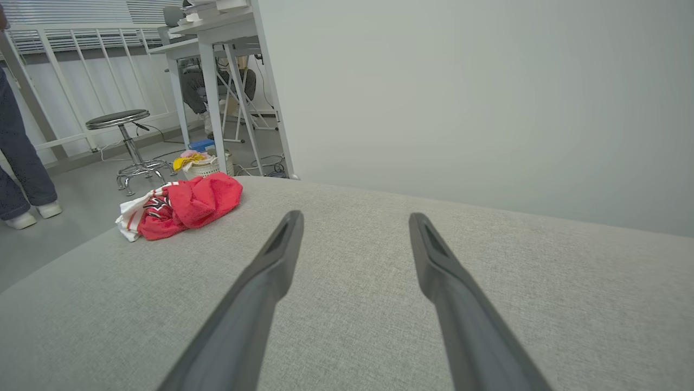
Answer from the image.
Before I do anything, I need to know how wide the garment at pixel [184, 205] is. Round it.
3 inches.
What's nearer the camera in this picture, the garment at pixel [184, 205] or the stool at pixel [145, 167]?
The garment.
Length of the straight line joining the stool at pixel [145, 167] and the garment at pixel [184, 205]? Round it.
66 inches.
